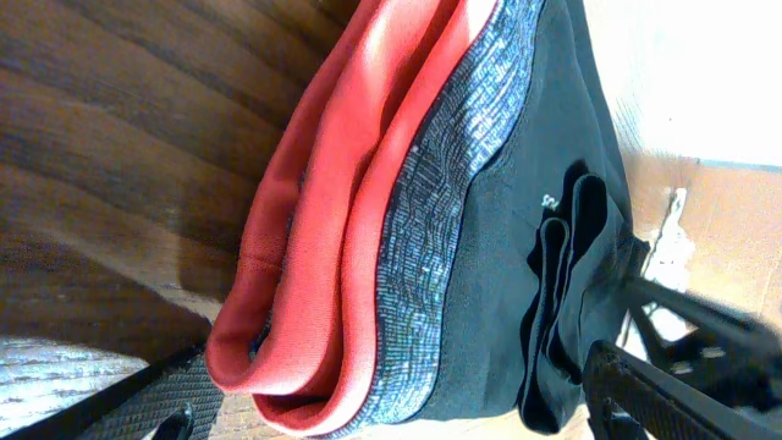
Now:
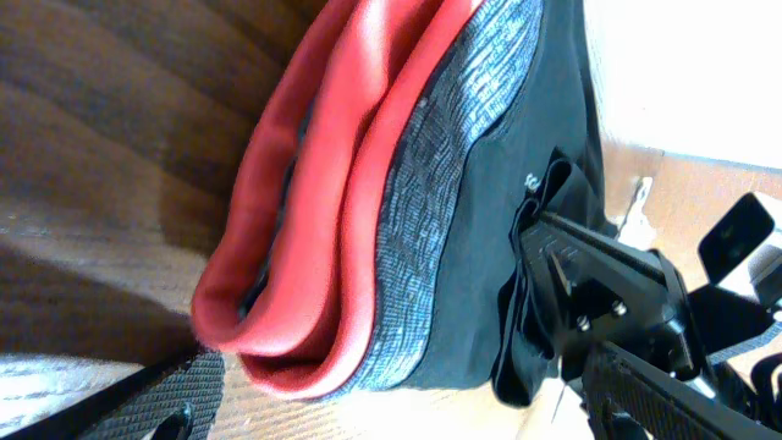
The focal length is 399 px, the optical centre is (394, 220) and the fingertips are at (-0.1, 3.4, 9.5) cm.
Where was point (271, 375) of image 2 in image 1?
[280, 415]
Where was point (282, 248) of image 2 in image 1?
[284, 296]
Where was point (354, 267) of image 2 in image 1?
[355, 307]
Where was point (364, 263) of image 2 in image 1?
[365, 303]
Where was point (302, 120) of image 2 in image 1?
[302, 172]
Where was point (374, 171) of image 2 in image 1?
[371, 215]
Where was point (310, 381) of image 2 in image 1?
[317, 420]
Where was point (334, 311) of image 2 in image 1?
[336, 352]
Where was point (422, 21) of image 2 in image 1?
[409, 74]
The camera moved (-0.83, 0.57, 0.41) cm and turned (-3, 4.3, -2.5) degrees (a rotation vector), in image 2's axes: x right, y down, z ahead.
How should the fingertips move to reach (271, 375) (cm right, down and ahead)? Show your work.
Same point in image 1: (280, 415)
Lens distortion: small
Corrected for the turn = (280, 415) rotated by (3, -4.3, 2.5) degrees = (242, 388)
Disparity in x = 242 - 271 = -29 px
Pixels from centre = 242 - 394 = -152 px
Depth = (focal length * move right - pixels from centre * move ahead) / disparity = (399 * (-0.83) - (-152) * 0.41) / (-29) = (-331.17 - (-62.32)) / (-29) = -268.85 / (-29) = 9.3 cm
Right of the camera = (x - centre x) * depth / focal length = (271 - 394) * 9.3 / 399 = -2.9 cm
Down from the camera = (y - centre y) * depth / focal length = (375 - 220) * 9.3 / 399 = 3.6 cm
Offset = (right, down, depth) - fingertips = (-2.9, 3.6, 9.3) - (-0.1, 3.4, 9.5) = (-2.8, 0.2, -0.2) cm
Is that point where the fingertips would close? maybe
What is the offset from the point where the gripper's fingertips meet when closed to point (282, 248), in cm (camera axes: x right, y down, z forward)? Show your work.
Same point in image 1: (284, 296)
Lens distortion: small
Corrected for the turn = (284, 296) rotated by (3, -4.3, 2.5) degrees = (249, 271)
Disparity in x = 249 - 282 = -33 px
Pixels from centre = 249 - 394 = -145 px
Depth = (focal length * move right - pixels from centre * move ahead) / disparity = (399 * (-0.83) - (-145) * 0.41) / (-33) = (-331.17 - (-59.45)) / (-33) = -271.72 / (-33) = 8.2 cm
Right of the camera = (x - centre x) * depth / focal length = (282 - 394) * 8.2 / 399 = -2.3 cm
Down from the camera = (y - centre y) * depth / focal length = (248 - 220) * 8.2 / 399 = 0.6 cm
Offset = (right, down, depth) - fingertips = (-2.3, 0.6, 8.2) - (-0.1, 3.4, 9.5) = (-2.2, -2.8, -1.3) cm
Is that point where the fingertips would close? no
